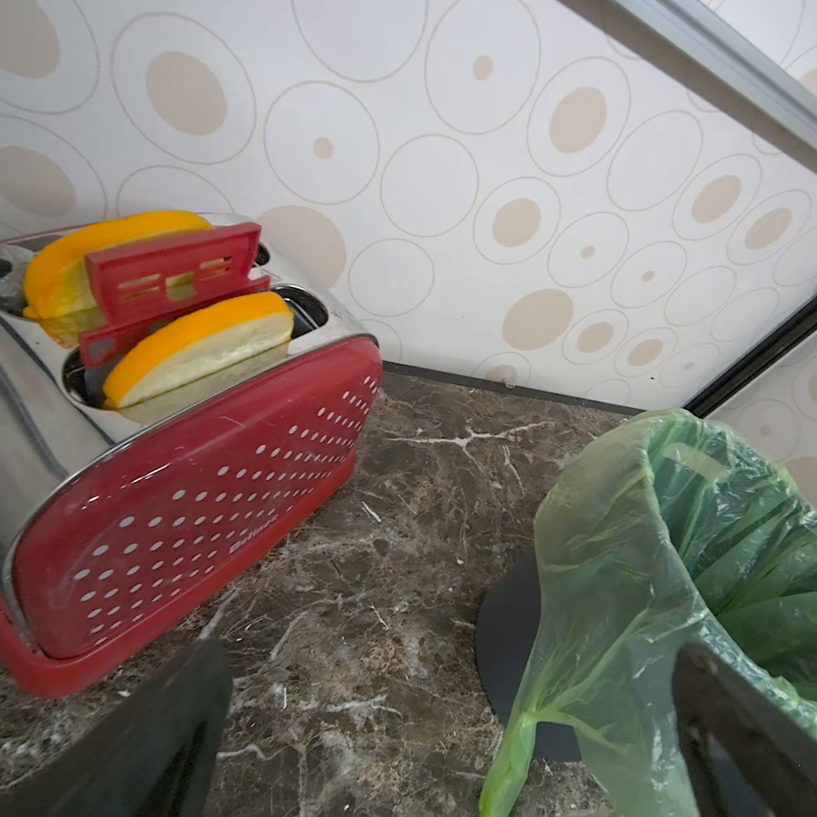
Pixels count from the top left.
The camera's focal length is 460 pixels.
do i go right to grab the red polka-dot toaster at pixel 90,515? No.
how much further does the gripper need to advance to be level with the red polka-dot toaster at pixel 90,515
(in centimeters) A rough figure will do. About 9 cm, forward only.
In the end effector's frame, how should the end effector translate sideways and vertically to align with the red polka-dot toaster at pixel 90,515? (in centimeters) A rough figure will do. The gripper should go 15 cm left and 4 cm down.
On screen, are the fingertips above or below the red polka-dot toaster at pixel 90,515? The fingertips appear below the red polka-dot toaster at pixel 90,515 in the shot.
